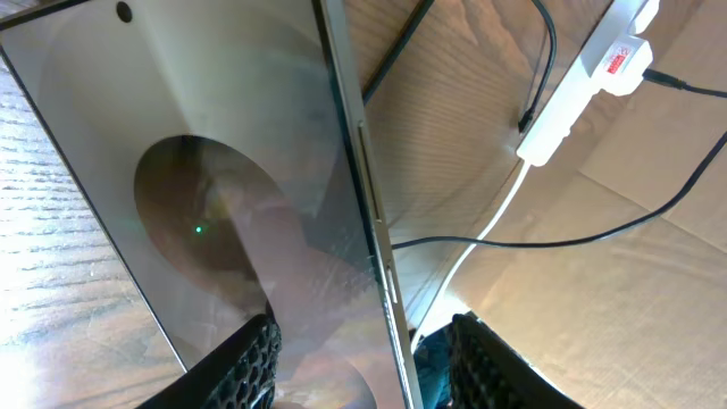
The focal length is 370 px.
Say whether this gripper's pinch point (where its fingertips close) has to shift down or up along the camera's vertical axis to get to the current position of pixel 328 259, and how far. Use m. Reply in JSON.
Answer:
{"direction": "up", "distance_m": 0.021}

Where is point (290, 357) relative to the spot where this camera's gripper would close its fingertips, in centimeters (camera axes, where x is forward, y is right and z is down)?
(0.2, -1.9, 0.7)

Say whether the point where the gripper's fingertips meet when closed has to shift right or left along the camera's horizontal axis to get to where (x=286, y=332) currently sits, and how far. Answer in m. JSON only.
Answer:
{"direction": "left", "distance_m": 0.020}

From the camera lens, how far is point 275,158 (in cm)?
7.8

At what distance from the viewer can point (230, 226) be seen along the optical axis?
0.09 metres

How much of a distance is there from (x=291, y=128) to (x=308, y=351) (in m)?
0.06

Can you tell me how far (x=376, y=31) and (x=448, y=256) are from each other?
1.208 ft

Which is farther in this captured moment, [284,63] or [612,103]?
[612,103]

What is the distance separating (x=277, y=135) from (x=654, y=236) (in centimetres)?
86.2

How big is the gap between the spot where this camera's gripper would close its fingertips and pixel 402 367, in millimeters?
15

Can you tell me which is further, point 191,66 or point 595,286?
point 595,286

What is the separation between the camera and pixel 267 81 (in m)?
0.07

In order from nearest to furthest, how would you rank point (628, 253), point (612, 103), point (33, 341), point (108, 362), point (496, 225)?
point (33, 341)
point (108, 362)
point (496, 225)
point (612, 103)
point (628, 253)

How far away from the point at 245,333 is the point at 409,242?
0.30 meters

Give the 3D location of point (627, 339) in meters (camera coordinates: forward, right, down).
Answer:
(0.733, 0.524, 0.269)

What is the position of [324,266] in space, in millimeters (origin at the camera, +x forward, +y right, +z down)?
(87, -10, 14)

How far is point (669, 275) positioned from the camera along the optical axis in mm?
694

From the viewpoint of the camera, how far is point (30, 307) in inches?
5.70

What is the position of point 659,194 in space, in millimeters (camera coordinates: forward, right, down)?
(708, 568, -20)

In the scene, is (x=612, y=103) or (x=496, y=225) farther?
(x=612, y=103)

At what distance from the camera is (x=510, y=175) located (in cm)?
47.7

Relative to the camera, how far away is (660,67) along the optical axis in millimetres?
710

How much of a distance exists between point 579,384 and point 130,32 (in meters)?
0.97

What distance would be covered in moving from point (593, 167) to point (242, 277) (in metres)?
0.87

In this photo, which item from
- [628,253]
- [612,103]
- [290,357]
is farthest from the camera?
[628,253]

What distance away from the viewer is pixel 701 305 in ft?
2.18

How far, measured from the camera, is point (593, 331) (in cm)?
77.4
